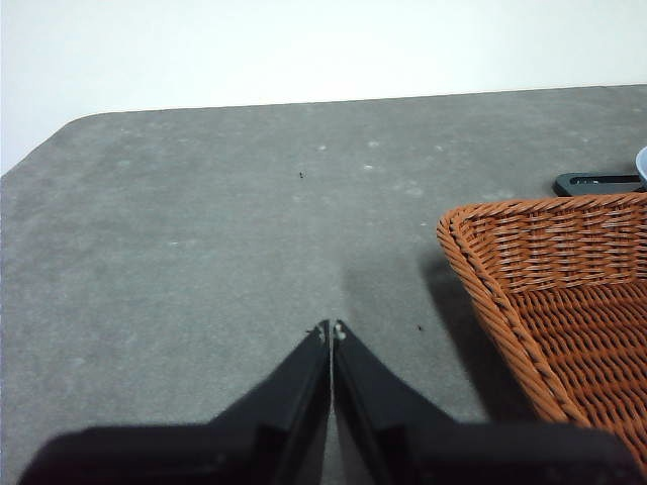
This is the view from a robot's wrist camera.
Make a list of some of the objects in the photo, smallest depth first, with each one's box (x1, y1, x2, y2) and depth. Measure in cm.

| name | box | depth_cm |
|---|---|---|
| brown wicker basket | [437, 193, 647, 472] | 31.7 |
| black plastic object | [553, 173, 644, 196] | 45.3 |

